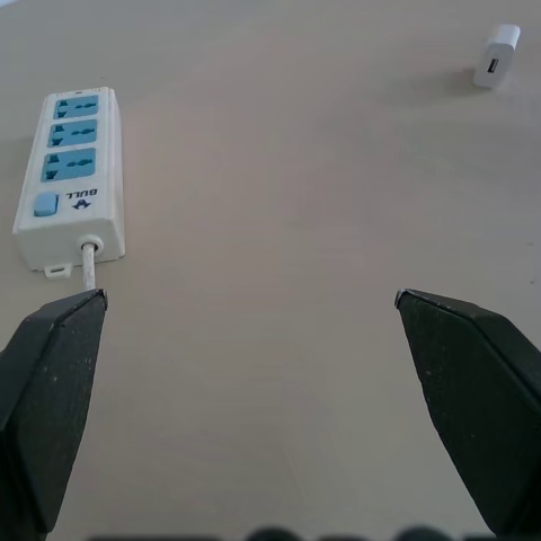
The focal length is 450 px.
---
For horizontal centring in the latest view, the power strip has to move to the right.
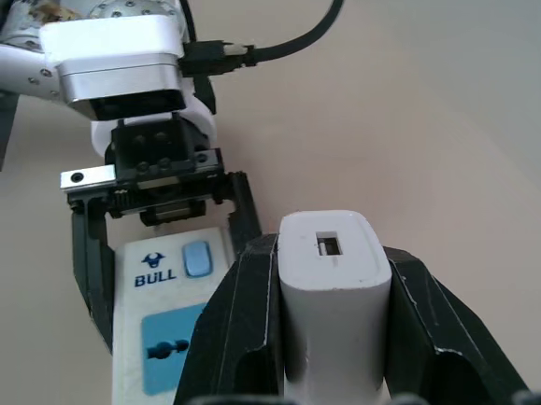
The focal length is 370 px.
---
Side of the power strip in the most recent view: left.
